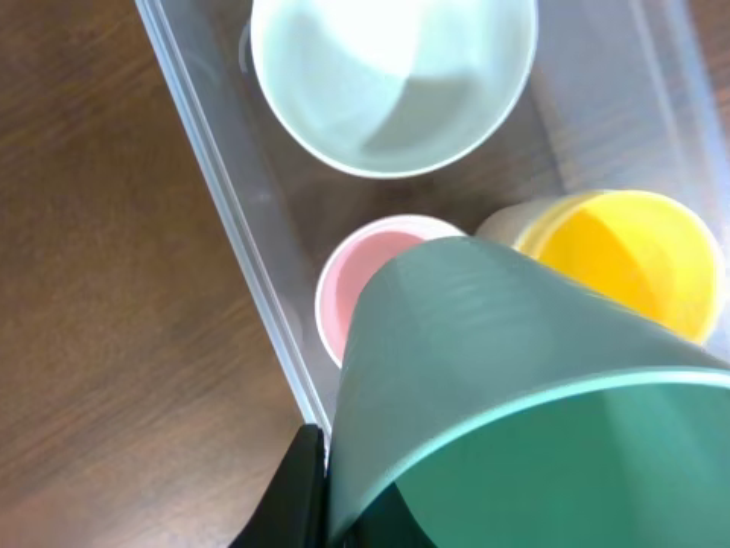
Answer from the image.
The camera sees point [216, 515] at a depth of 0.314 meters.
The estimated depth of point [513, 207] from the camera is 0.279 meters.
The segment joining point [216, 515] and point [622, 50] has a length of 0.372 meters.
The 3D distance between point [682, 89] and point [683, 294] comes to 0.153 meters.
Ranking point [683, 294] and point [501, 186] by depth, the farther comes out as point [501, 186].
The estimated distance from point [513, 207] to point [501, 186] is 0.019 meters.
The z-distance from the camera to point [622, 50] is 0.284 meters.
